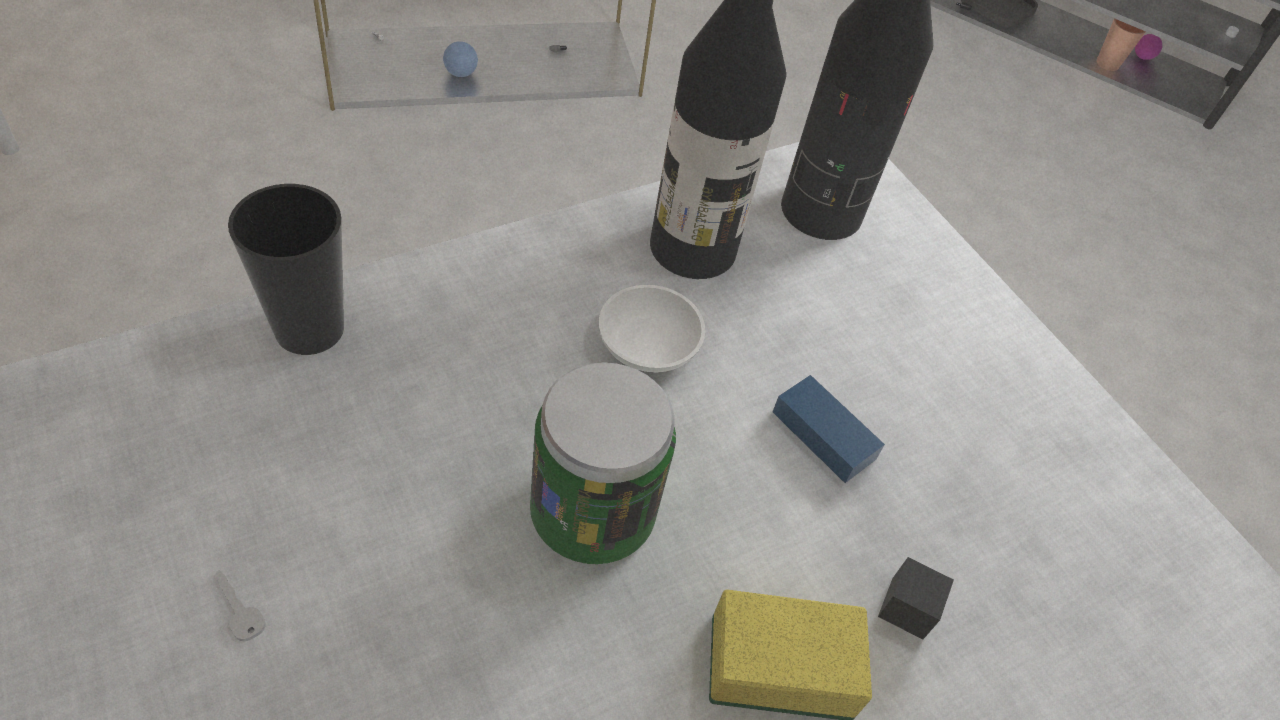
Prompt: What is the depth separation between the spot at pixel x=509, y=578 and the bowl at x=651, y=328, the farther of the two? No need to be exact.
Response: About 0.14 metres

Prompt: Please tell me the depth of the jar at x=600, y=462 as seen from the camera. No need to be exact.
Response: About 0.58 metres

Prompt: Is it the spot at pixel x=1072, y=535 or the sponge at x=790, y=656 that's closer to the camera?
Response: The sponge at x=790, y=656

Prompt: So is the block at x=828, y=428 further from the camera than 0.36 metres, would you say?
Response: Yes

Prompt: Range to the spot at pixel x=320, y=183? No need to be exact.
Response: About 1.77 metres

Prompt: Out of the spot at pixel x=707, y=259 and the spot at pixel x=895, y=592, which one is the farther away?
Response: The spot at pixel x=707, y=259

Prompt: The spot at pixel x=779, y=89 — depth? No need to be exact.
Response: About 0.71 metres

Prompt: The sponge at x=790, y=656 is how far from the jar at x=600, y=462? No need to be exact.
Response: About 0.17 metres

